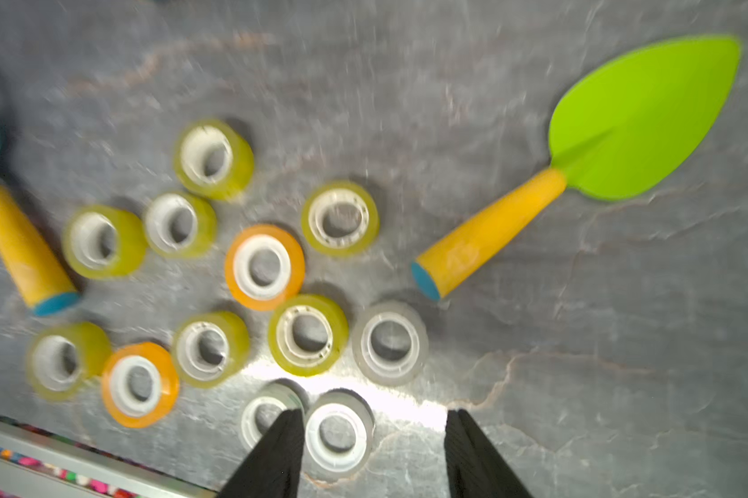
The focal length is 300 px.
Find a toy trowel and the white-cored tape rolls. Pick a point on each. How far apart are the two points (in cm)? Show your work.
Toy trowel: pixel (637, 117), depth: about 18.1 cm
White-cored tape rolls: pixel (341, 327), depth: about 19.4 cm
Difference across the image: about 21.6 cm
Depth difference = 19.4 - 18.1 = 1.3 cm
Straight-line distance = sqrt(difference across the image^2 + depth difference^2) = sqrt(21.6^2 + 1.3^2) = 21.6 cm
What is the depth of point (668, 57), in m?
0.175
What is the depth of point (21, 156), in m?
0.236
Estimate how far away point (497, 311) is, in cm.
19.3
